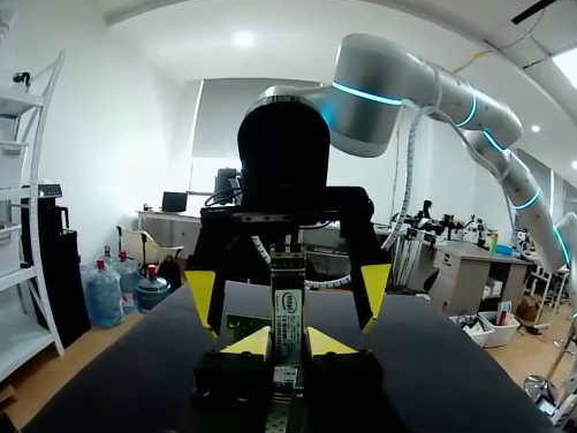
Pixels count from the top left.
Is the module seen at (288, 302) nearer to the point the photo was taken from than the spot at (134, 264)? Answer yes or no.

yes

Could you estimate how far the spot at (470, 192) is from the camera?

8.6 feet

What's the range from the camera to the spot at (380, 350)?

1.2 feet

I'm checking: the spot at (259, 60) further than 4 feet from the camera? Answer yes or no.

yes

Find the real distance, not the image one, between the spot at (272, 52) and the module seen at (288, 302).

9.1 feet

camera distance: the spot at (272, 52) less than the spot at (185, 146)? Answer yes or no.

yes

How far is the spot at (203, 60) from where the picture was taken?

7.7 feet

